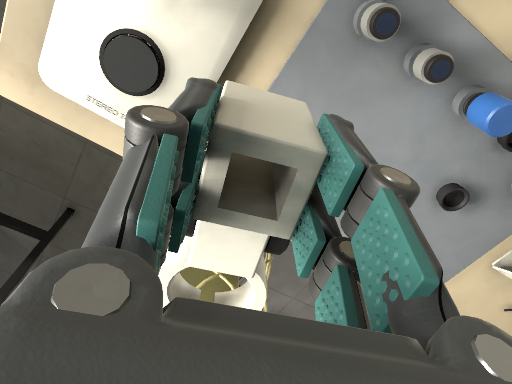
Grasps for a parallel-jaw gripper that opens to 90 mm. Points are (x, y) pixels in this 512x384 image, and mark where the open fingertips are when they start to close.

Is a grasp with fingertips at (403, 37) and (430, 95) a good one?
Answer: Yes

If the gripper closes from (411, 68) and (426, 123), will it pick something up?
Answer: No

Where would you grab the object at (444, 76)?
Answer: [[409, 86], [441, 36]]

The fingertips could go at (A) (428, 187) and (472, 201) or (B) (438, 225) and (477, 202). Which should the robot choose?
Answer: A

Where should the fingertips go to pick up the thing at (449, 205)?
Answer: [[431, 207], [470, 181]]

